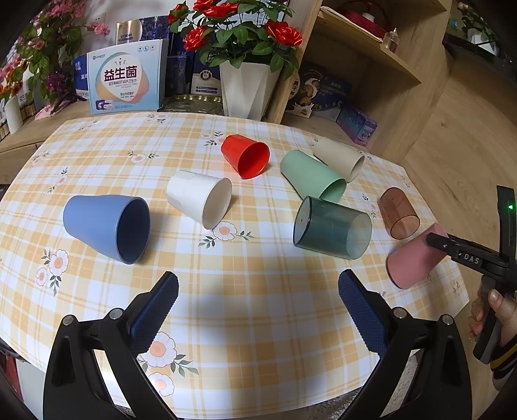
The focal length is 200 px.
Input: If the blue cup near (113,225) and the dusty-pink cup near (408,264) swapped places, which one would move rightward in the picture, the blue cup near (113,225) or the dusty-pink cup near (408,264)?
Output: the blue cup
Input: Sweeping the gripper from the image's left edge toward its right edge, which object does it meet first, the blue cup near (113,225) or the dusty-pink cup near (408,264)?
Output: the blue cup
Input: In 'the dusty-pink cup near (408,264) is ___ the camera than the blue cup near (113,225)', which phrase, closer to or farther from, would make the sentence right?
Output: farther from
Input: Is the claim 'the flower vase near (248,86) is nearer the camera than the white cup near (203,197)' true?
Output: no
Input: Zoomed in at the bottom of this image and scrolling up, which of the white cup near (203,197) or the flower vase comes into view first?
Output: the white cup
